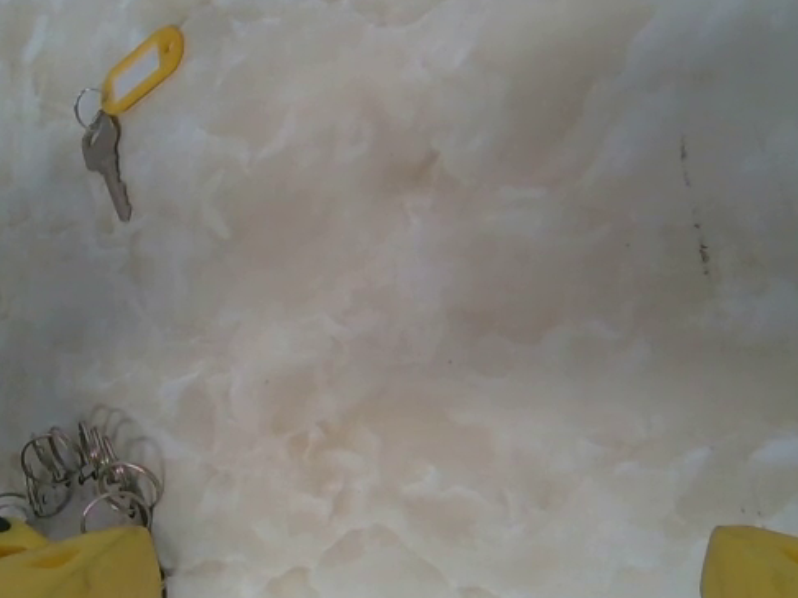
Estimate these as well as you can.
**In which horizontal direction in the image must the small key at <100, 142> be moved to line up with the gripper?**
right

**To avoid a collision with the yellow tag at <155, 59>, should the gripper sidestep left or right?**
right

